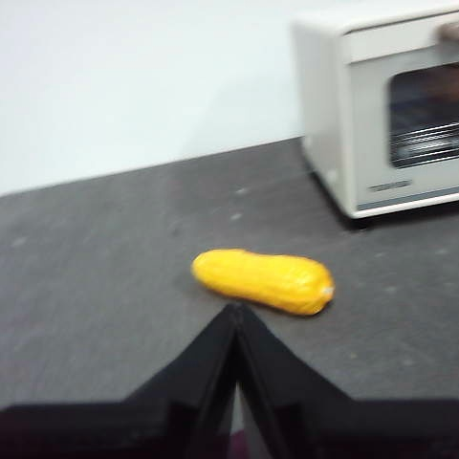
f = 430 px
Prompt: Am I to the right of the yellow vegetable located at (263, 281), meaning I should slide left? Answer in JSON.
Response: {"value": false}

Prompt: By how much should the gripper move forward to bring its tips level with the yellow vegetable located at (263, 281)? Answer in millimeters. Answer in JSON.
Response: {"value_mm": 210}

